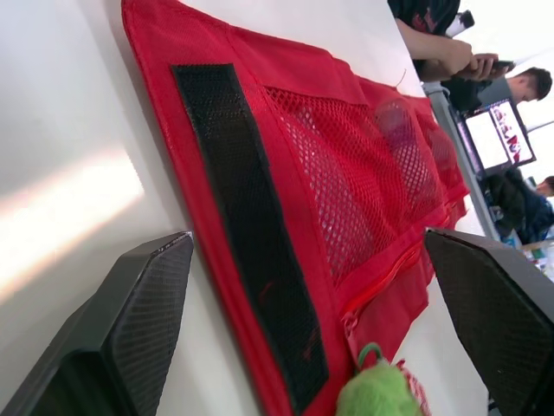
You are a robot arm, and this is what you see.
A string stretched from the spot at (68, 88) to the spot at (271, 53) would measure 0.099 metres.
A string stretched from the spot at (269, 278) to the spot at (57, 87) would measure 0.082 metres.
The distance from the camera to the spot at (156, 373) is 0.071 metres.
For the spot at (269, 278) versus the spot at (9, 222), the deeper object is the spot at (269, 278).
